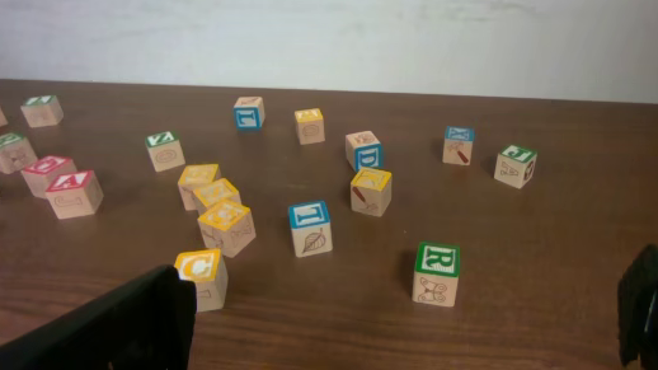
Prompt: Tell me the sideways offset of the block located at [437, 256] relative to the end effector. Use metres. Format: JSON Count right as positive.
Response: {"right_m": 0.036}

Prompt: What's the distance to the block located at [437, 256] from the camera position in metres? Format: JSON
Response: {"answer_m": 0.295}

